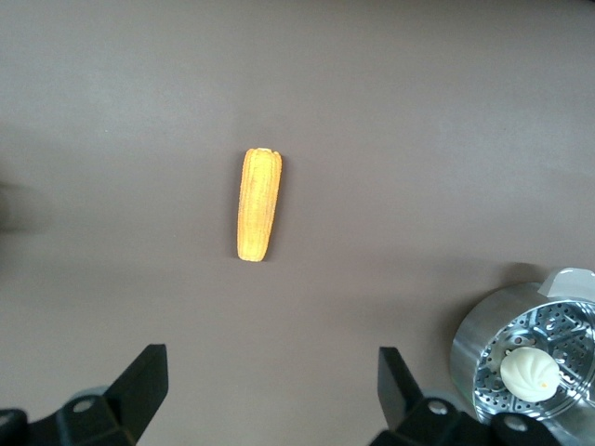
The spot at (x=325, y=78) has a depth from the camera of 49.1 cm.
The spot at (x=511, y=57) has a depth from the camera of 48.9 cm.
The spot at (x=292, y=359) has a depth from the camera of 55.5 cm.
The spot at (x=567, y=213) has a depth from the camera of 52.5 cm.
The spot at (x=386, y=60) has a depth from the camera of 48.8 cm.
